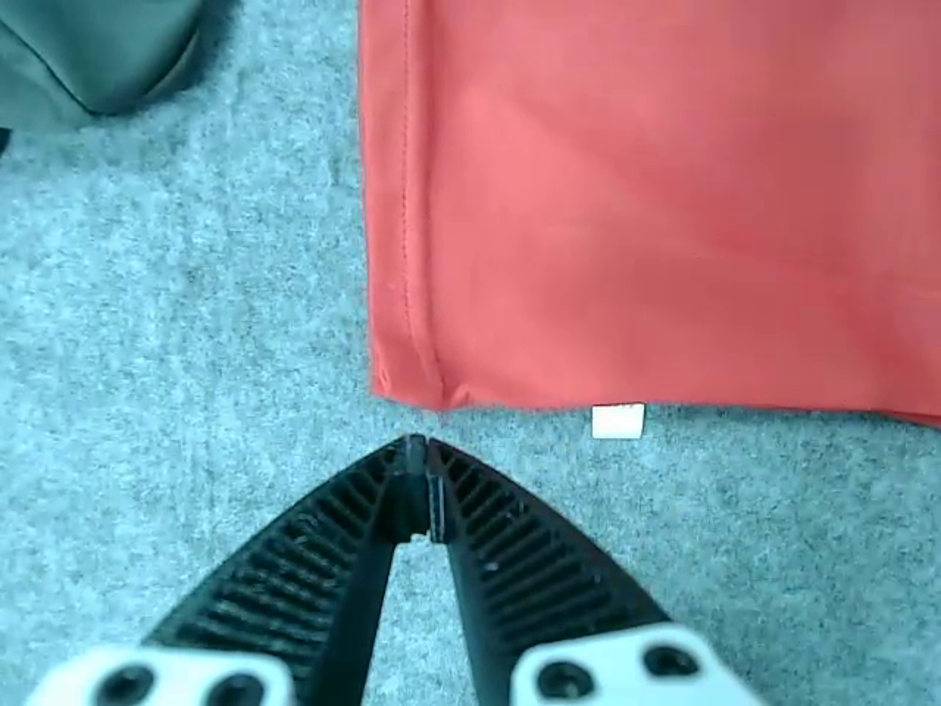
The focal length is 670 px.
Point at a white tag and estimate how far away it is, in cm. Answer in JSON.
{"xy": [618, 422], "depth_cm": 20.3}
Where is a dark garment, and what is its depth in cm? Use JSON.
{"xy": [102, 52], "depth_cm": 17.2}
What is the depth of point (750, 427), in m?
0.203
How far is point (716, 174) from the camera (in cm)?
18.9
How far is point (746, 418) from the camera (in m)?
0.202
